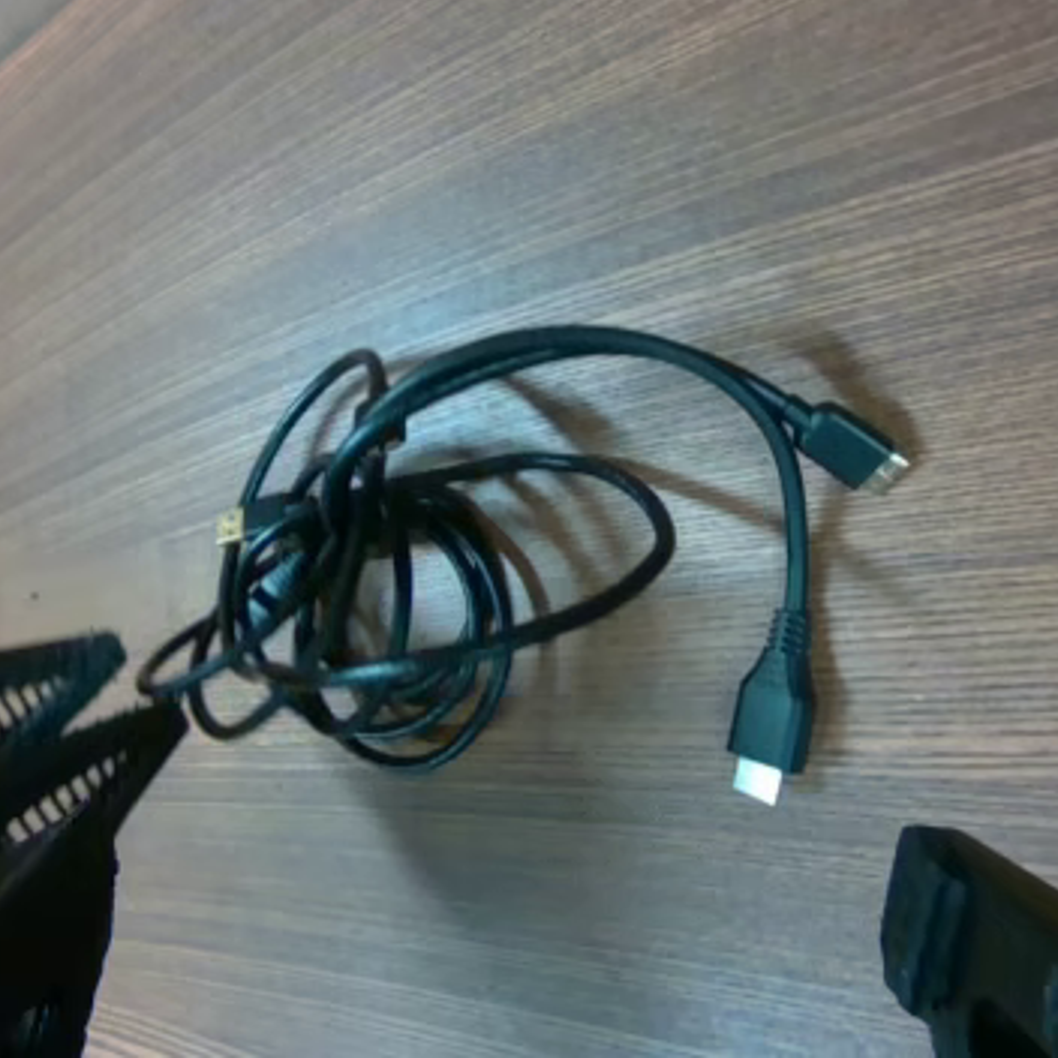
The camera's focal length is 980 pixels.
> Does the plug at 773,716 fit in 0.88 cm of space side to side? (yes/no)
No.
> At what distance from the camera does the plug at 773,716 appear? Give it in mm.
258
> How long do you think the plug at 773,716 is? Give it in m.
0.055
